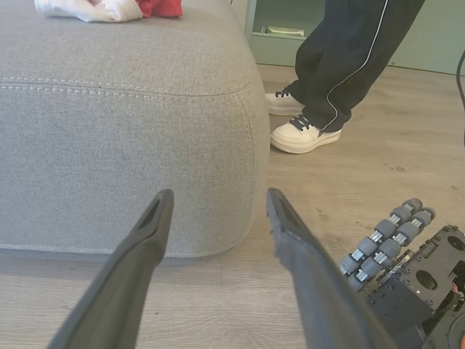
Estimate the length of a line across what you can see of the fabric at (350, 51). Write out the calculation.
True size ~ 23.5 cm
Endpoints: (314, 29), (382, 71)
Size in the image = sqrt((382 - 314)**2 + (71 - 29)**2) = 80 px
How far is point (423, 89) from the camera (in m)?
1.445
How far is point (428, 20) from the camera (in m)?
1.561
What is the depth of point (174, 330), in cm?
35.8
